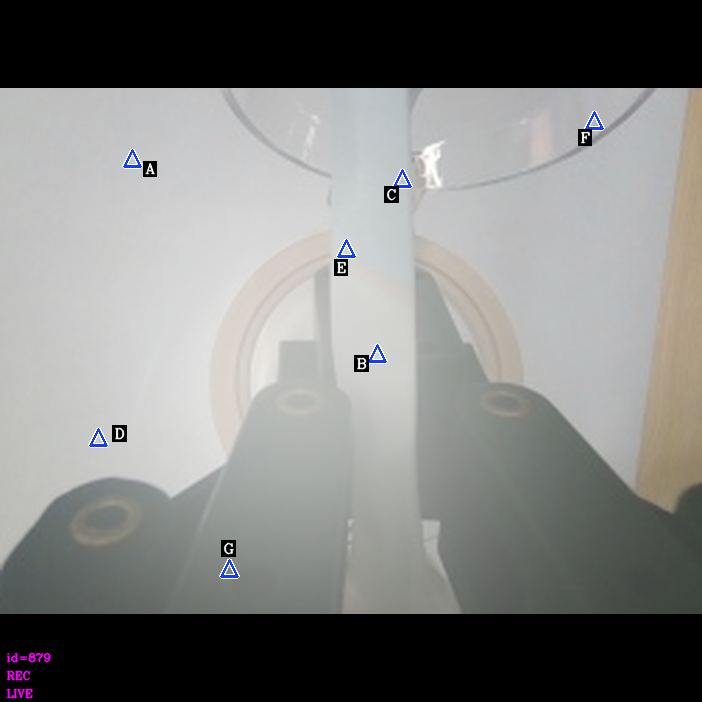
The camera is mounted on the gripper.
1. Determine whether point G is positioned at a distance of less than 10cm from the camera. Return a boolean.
true
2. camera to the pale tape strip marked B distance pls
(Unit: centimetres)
8.9cm
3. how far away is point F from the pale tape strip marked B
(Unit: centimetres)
7.2cm
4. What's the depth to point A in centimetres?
24.0cm
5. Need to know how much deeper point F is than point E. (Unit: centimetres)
3.0cm
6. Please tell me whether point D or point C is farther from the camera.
point D
